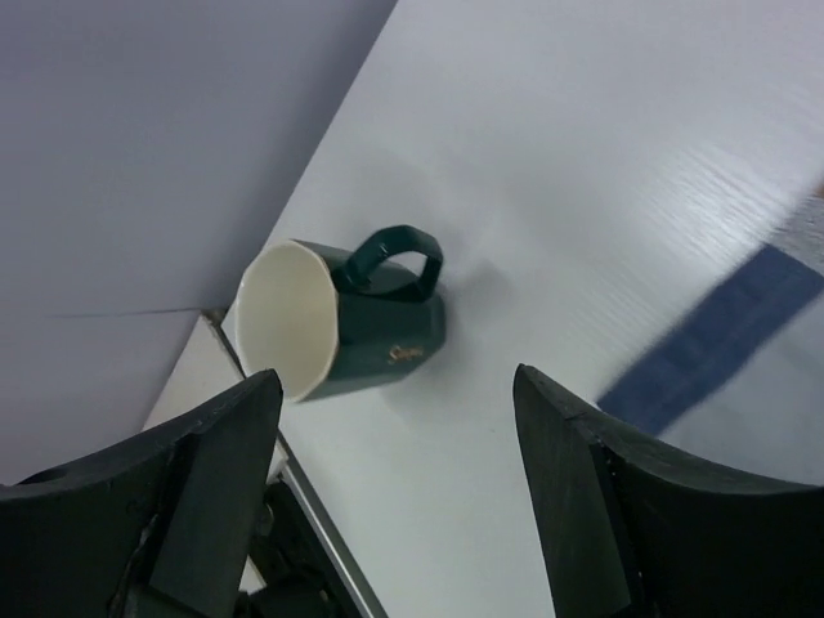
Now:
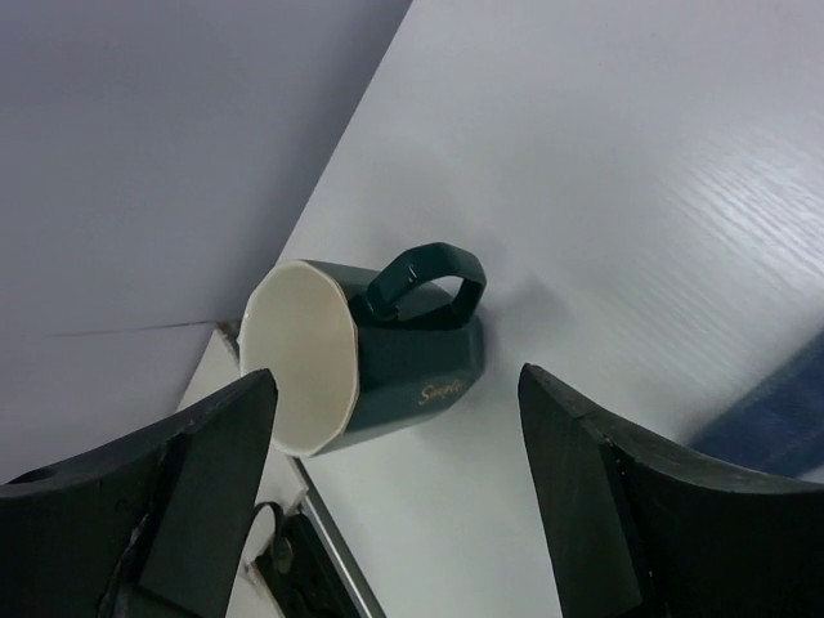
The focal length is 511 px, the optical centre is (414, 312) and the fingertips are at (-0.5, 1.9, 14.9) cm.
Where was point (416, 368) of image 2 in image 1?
[386, 332]
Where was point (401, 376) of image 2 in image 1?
[373, 337]
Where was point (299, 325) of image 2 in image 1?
[288, 294]
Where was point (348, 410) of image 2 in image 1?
[328, 363]
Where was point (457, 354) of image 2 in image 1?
[421, 323]
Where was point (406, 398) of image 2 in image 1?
[377, 357]
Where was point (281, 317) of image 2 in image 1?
[272, 288]
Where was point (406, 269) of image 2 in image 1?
[378, 247]
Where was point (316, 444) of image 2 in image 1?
[300, 392]
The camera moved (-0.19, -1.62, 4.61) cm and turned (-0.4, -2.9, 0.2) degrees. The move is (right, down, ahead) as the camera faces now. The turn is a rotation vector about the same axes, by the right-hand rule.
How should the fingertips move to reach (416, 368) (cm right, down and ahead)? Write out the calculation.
Match in image 1: (386, 332)
Lens distortion: small
With the camera's turn undone = (386, 332) rotated by (0.4, 2.9, -0.2) degrees = (412, 328)
Disparity in y = 328 - 368 = -40 px
Pixels from centre = 328 - 312 = 16 px
Depth = (focal length · move down - pixels from centre · move ahead) / disparity = (511 · (-1.62) - 16 · 4.61) / (-40) = (-827.82 - 73.76) / (-40) = -901.58 / (-40) = 22.5 cm
Right of the camera = (x - centre x) · depth / focal length = (416 - 414) · 22.5 / 511 = 0.1 cm
Down from the camera = (y - centre y) · depth / focal length = (368 - 312) · 22.5 / 511 = 2.5 cm
Offset = (right, down, depth) - fingertips = (0.1, 2.5, 22.5) - (-0.5, 1.9, 14.9) = (0.6, 0.6, 7.6) cm
Between the fingers? no
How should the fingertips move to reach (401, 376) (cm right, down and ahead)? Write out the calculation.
Match in image 1: (373, 337)
Lens distortion: small
With the camera's turn undone = (373, 337) rotated by (0.4, 2.9, -0.2) degrees = (399, 333)
Disparity in y = 333 - 376 = -43 px
Pixels from centre = 333 - 312 = 21 px
Depth = (focal length · move down - pixels from centre · move ahead) / disparity = (511 · (-1.62) - 21 · 4.61) / (-43) = (-827.82 - 96.81) / (-43) = -924.63 / (-43) = 21.5 cm
Right of the camera = (x - centre x) · depth / focal length = (401 - 414) · 21.5 / 511 = -0.5 cm
Down from the camera = (y - centre y) · depth / focal length = (376 - 312) · 21.5 / 511 = 2.7 cm
Offset = (right, down, depth) - fingertips = (-0.5, 2.7, 21.5) - (-0.5, 1.9, 14.9) = (0.0, 0.8, 6.6) cm
Between the fingers? no
